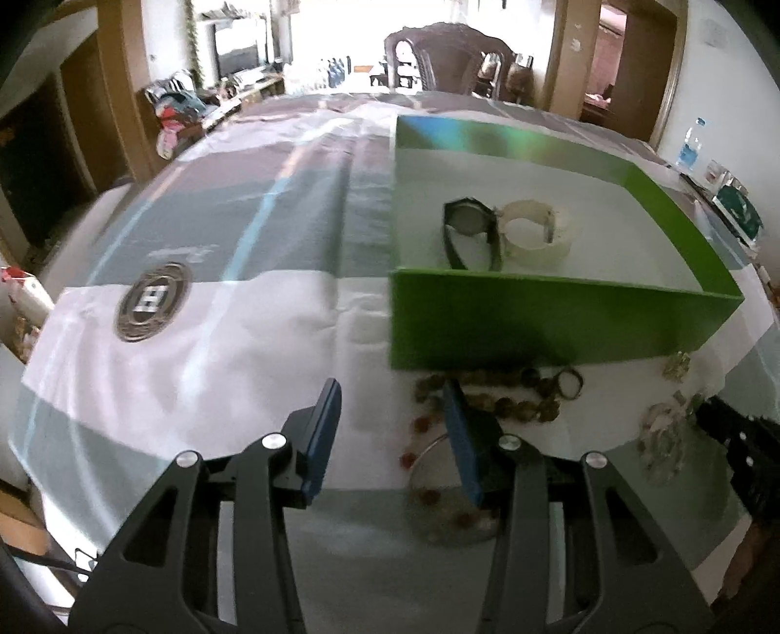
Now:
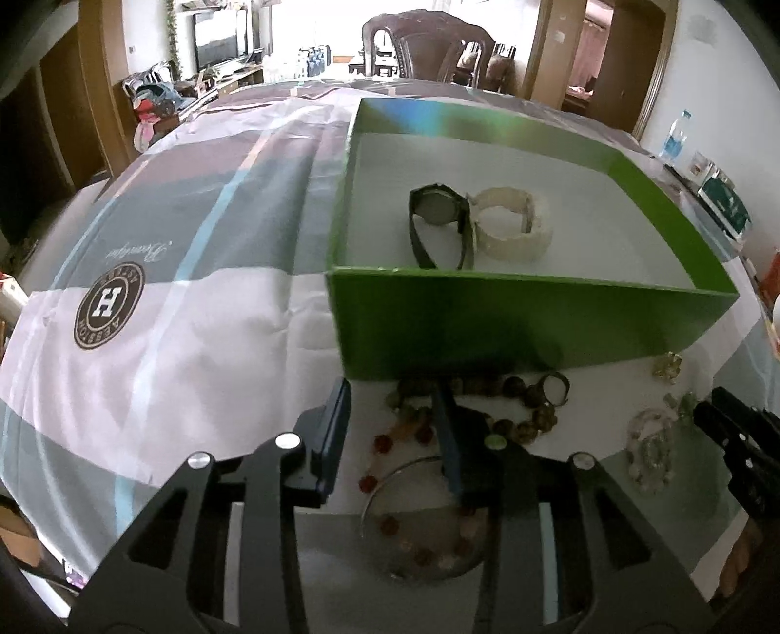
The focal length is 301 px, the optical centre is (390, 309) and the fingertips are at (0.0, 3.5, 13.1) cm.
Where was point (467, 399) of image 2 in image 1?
[491, 389]
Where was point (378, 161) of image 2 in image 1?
[413, 175]
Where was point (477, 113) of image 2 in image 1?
[503, 130]
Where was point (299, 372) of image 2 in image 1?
[348, 363]
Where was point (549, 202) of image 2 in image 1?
[569, 214]
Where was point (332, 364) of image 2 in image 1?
[378, 356]
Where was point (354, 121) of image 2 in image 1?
[395, 139]
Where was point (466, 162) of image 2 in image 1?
[494, 176]
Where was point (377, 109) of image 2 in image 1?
[411, 126]
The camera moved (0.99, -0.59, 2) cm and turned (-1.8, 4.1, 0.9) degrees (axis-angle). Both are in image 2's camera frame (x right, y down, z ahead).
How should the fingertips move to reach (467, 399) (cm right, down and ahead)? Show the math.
Match in image 1: (491, 389)
Lens distortion: small
Corrected for the turn = (491, 389) rotated by (1.8, -4.1, -0.9) degrees = (468, 376)
Disparity in y = 376 − 399 = -23 px
Pixels from centre = 376 − 309 = 67 px
Depth = (focal length × move down − pixels from centre × move ahead) ÷ disparity = (301 × (-0.59) − 67 × 2) ÷ (-23) = (-177.59 − 134) ÷ (-23) = -311.59 ÷ (-23) = 13.5 cm
Right of the camera ≈ 3.7 cm
Down from the camera ≈ 4.3 cm
From the fingertips = (right, down, depth) − fingertips = (3.7, 4.3, 13.5) − (0.0, 3.5, 13.1) = (3.7, 0.8, 0.4) cm
Between the fingers? maybe
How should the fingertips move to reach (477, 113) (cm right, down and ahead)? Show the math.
Match in image 1: (503, 130)
Lens distortion: too large to triangulate
Estimated depth ≈ 21.2 cm
Right of the camera ≈ 7.5 cm
Down from the camera ≈ -16.9 cm
From the fingertips = (right, down, depth) − fingertips = (7.5, -16.9, 21.2) − (0.0, 3.5, 13.1) = (7.5, -20.4, 8.1) cm
Between the fingers? no
